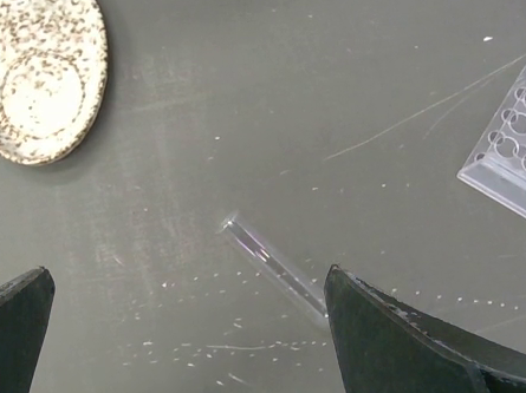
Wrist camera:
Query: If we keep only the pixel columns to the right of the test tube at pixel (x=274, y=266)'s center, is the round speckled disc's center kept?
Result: no
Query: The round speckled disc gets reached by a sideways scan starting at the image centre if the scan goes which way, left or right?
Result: left
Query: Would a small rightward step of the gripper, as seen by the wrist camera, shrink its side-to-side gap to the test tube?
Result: yes
